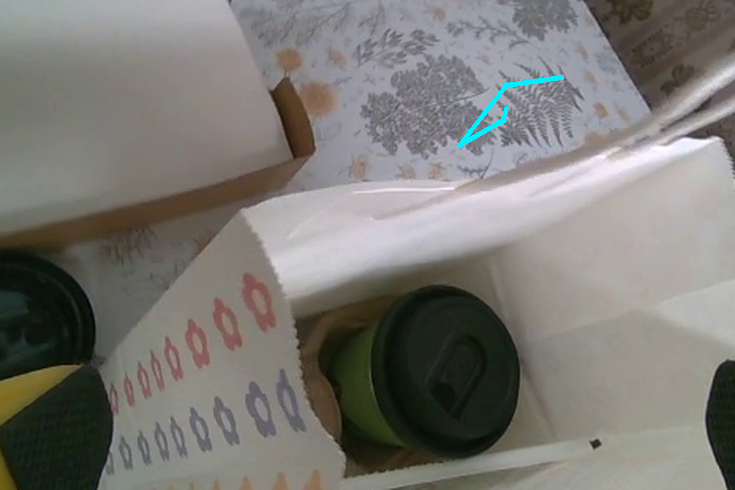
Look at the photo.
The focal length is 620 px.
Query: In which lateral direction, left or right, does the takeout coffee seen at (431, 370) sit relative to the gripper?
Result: right
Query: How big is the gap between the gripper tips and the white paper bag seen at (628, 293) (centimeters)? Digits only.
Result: 21.8
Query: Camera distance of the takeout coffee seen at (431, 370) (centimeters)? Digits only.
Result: 30.7
